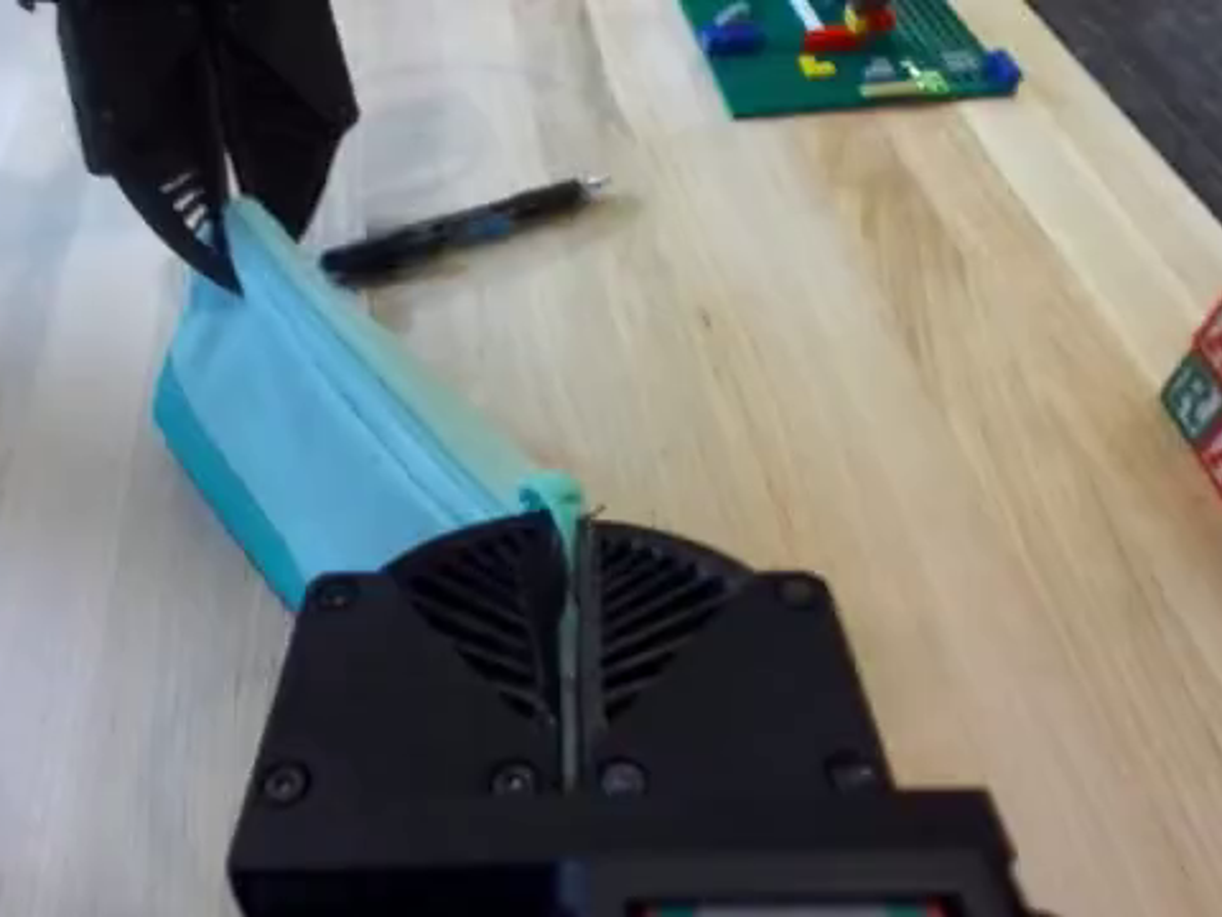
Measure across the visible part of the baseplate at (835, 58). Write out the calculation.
Actual span ≈ 15.5 cm
Opposite edges: (709, 58), (986, 58)
Span in pixels = 986 - 709 = 277 px
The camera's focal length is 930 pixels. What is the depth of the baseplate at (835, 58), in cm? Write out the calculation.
Distance = focal length × actual span / span in pixels = 930 × 15.5 / 277 = 52.0 cm
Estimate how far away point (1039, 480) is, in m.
0.356
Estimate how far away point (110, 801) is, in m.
0.281
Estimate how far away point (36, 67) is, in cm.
52.9
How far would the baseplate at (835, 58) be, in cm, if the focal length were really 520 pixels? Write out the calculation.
Distance = focal length × actual span / span in pixels = 520 × 15.5 / 277 = 29.1 cm
